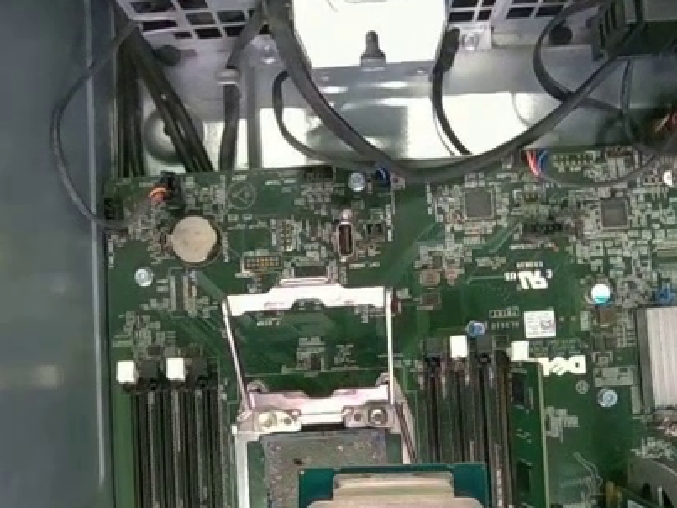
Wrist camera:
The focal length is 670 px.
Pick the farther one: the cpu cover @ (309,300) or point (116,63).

Point (116,63)

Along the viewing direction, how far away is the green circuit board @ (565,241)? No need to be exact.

Roughly 28 centimeters

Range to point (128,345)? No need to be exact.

Roughly 29 centimeters

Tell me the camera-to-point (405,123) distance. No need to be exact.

Roughly 31 centimeters

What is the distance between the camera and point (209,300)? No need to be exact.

Roughly 29 centimeters

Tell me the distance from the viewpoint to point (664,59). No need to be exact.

Roughly 29 centimeters

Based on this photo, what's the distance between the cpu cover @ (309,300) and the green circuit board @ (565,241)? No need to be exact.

Roughly 11 centimeters

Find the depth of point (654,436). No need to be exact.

Roughly 27 centimeters

